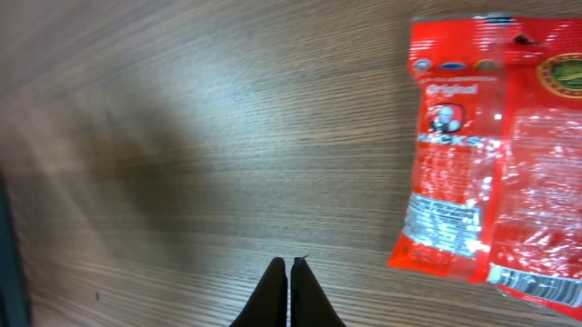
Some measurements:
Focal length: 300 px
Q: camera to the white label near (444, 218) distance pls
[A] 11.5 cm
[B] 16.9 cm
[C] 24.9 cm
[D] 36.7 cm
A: B
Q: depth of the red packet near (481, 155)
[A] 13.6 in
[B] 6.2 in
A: B
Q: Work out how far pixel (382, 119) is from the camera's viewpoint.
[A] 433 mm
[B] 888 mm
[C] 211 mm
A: C
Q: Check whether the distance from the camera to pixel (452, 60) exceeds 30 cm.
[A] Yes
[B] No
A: B
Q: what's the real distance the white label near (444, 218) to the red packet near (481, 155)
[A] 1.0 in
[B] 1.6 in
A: B
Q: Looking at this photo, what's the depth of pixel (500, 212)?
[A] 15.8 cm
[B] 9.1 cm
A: A
